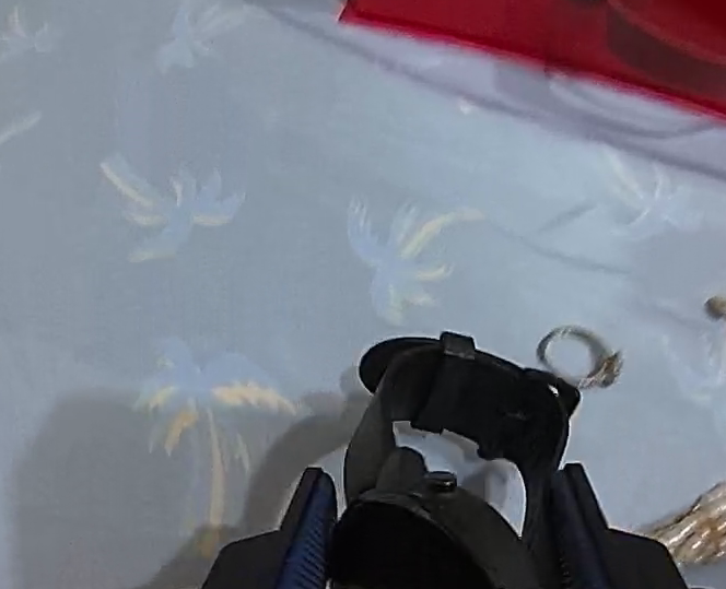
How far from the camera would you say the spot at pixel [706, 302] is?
20.8 centimetres
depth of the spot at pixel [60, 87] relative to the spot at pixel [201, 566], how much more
8.9 centimetres
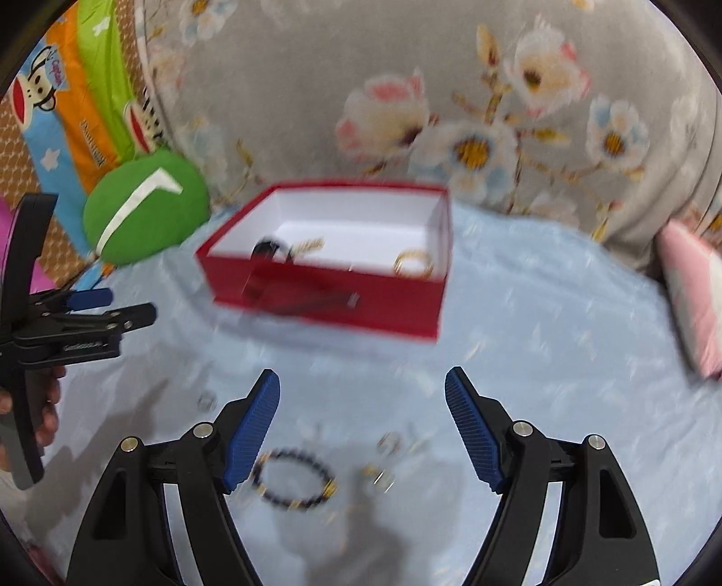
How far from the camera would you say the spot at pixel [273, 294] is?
33.6 centimetres
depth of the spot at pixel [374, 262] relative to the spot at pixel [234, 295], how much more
6.0 centimetres
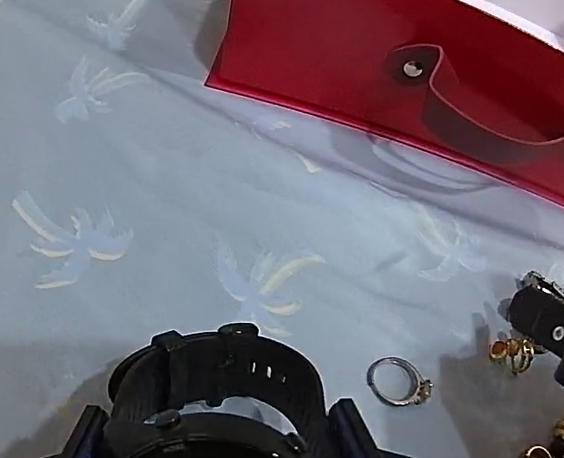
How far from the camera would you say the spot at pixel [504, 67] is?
23.6 centimetres
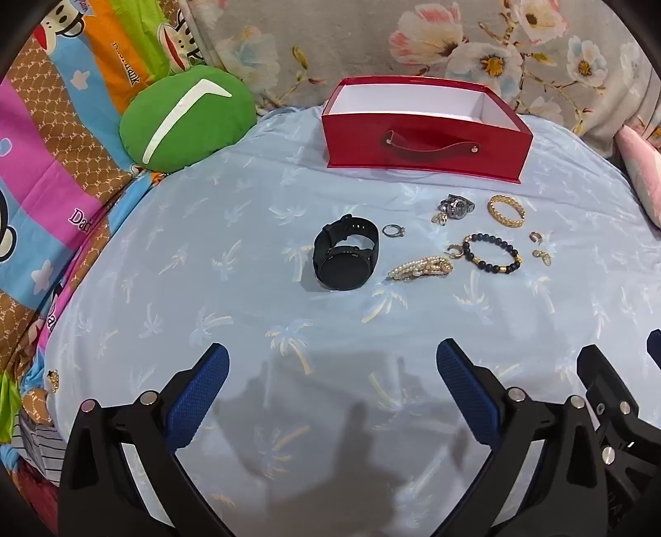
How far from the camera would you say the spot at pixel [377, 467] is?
13.6 centimetres
